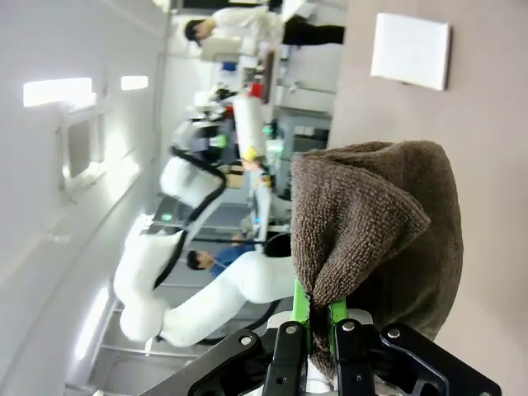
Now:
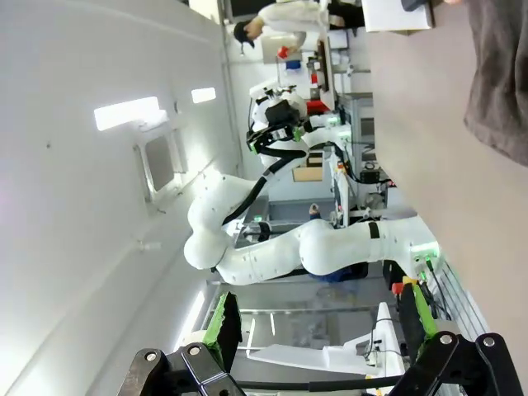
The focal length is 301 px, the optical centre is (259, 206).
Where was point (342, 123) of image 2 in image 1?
[274, 137]
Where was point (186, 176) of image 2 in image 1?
[102, 166]
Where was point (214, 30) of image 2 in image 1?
[159, 18]
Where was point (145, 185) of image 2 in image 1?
[61, 171]
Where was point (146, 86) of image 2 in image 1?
[80, 64]
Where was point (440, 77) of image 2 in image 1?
[439, 142]
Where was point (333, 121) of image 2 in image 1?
[265, 132]
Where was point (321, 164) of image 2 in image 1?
[241, 173]
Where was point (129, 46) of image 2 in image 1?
[74, 20]
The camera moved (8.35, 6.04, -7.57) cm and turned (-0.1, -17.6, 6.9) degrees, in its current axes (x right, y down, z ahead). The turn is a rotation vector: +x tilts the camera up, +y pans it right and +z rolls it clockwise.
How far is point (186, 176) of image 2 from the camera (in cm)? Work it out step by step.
Same point in image 1: (102, 166)
Lens distortion: too large to triangulate
Depth by eye ≈ 368.2 cm
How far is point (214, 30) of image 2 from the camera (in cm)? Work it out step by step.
Same point in image 1: (159, 18)
Lens distortion: too large to triangulate
Depth by eye ≈ 489.6 cm
